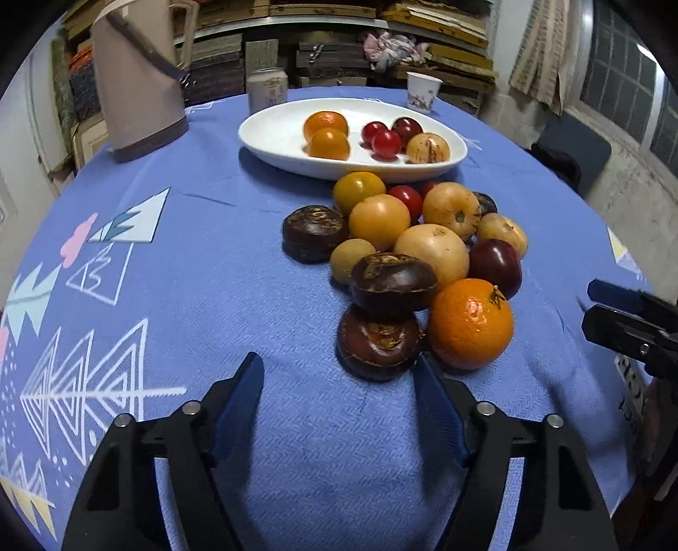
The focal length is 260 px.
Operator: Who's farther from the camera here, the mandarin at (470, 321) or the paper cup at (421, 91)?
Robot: paper cup
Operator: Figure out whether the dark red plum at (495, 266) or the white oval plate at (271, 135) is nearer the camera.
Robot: dark red plum
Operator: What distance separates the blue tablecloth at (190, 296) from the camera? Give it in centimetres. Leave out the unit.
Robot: 14.3
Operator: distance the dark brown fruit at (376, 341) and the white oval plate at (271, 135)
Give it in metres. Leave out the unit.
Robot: 0.278
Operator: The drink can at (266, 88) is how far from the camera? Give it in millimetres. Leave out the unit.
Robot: 297
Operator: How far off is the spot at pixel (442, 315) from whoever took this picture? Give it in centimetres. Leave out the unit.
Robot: 11.2
